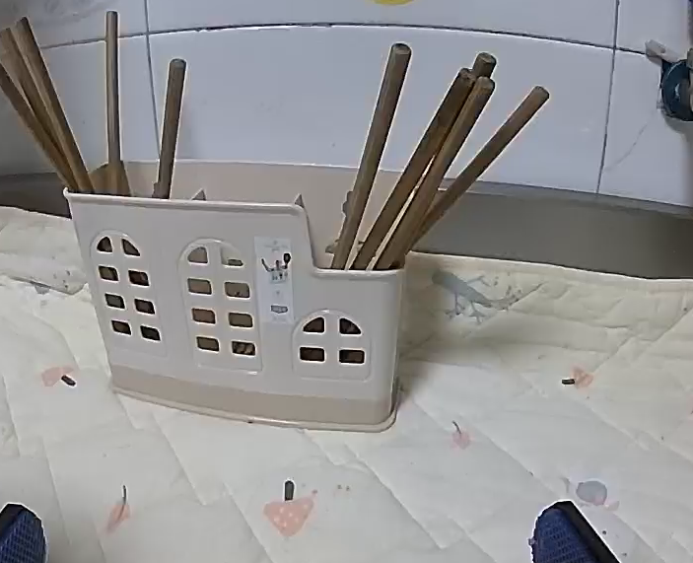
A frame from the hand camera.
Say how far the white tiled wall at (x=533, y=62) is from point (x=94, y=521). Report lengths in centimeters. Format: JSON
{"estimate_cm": 39.5}

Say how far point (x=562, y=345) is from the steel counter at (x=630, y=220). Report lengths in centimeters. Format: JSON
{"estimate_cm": 10.3}

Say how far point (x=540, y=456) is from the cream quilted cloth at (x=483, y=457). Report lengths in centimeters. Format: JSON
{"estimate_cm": 3.7}

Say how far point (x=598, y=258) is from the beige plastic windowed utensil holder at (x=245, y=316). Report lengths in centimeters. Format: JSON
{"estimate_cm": 25.6}

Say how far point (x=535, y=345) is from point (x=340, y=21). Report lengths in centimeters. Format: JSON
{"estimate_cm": 26.3}

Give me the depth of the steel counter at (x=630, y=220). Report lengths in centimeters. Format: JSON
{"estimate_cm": 40.1}

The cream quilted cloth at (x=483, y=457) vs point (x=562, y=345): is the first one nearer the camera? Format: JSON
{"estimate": true}

